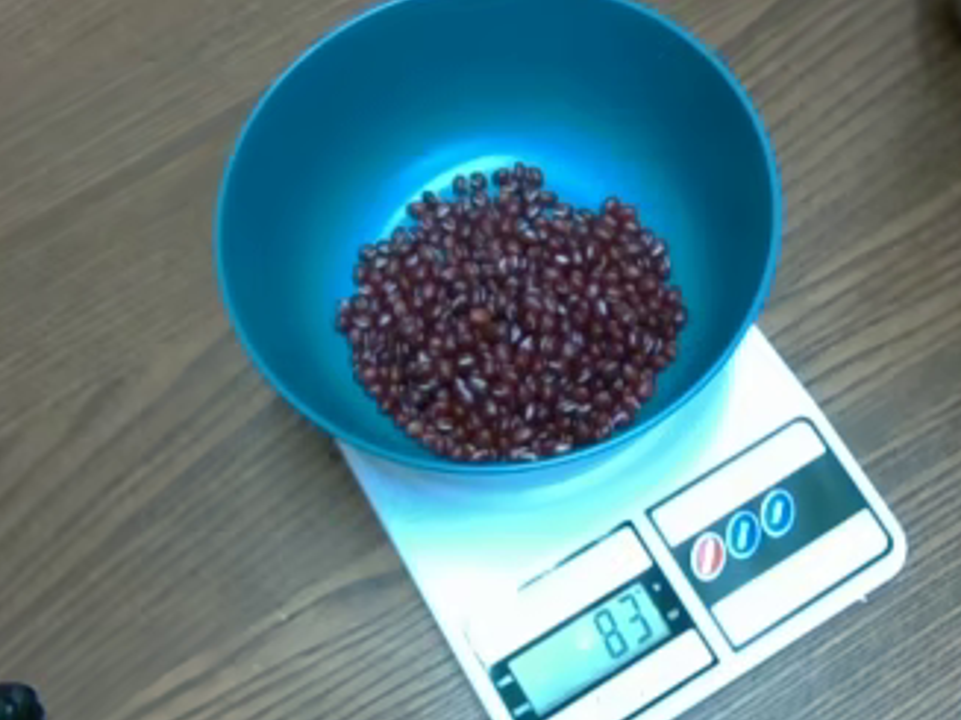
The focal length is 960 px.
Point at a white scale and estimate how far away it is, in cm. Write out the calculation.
Position in the image: (624, 574)
Opposite edges: (441, 625), (818, 409)
Size in the image = √((818 − 441)² + (625 − 409)²) = 434 px
True size ≈ 15.1 cm
Distance from the camera = focal length × true size ÷ size in the image = 960 × 15.1 ÷ 434 = 33.4 cm
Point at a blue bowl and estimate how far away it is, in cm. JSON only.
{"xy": [501, 69], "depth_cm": 33.0}
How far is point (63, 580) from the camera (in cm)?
35.4
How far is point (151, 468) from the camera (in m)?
0.368
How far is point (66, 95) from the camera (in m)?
0.436
